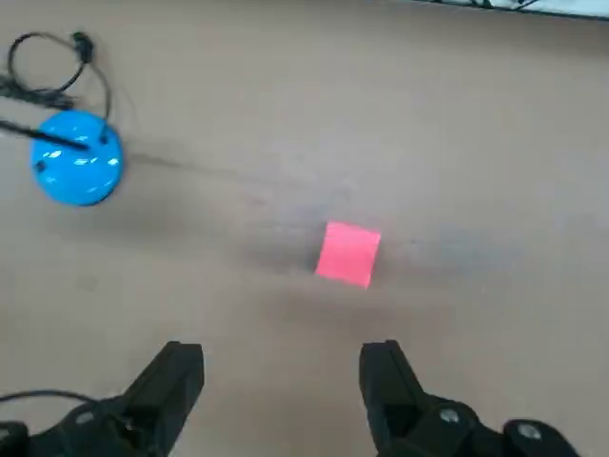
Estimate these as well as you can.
Estimate the distance from the camera to the spot at (356, 51). Tell me briefly.
Answer: Maybe 0.507m.
How far do you reckon the spot at (93, 281) is from the spot at (345, 246)? Tell me briefly.
Answer: About 0.405m.
If I'm looking through this camera, how far away is the spot at (93, 281)? Tell me briefly.
Answer: Its depth is about 0.560m.
